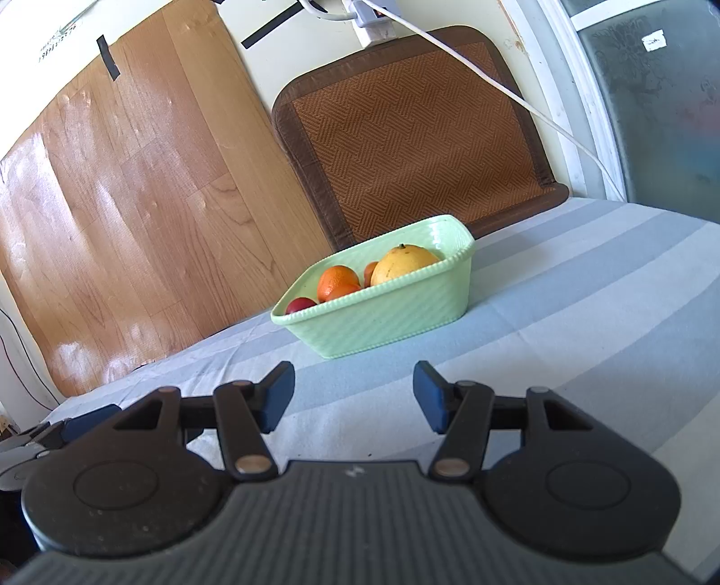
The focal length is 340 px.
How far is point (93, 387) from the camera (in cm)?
53.9
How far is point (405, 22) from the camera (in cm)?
30.2
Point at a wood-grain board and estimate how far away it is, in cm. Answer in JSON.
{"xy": [135, 180], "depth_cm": 45.5}
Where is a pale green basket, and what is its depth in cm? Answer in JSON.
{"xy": [383, 315], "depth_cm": 23.9}
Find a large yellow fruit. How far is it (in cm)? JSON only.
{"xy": [407, 263], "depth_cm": 24.2}
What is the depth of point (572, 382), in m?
0.14
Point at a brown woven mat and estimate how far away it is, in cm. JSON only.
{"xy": [414, 131], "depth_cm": 44.0}
